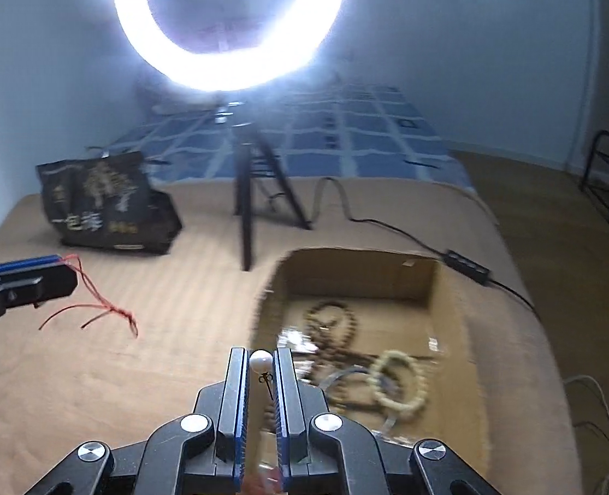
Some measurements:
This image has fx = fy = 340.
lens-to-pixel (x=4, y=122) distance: 50.5 cm
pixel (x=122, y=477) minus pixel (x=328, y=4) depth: -20.4 cm
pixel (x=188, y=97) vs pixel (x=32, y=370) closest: Pixel (x=32, y=370)
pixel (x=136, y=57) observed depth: 97.3 cm
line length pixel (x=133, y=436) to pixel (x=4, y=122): 76.5 cm
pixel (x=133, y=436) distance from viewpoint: 23.7 cm
